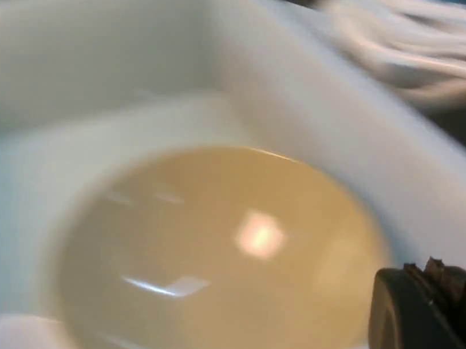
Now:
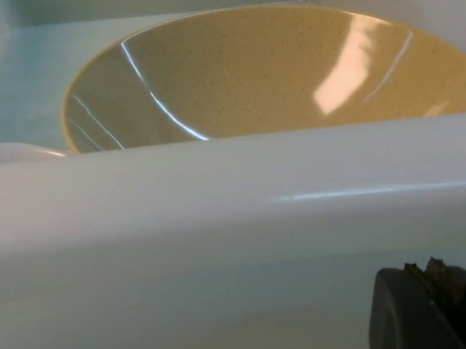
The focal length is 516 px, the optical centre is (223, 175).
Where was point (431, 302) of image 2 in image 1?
on the gripper
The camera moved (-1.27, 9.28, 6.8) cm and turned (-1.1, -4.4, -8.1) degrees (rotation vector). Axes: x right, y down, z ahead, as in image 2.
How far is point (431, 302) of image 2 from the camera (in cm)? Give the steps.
In image 1: it moves with the camera, so can't triangulate
Estimated depth ~ 9.8 cm
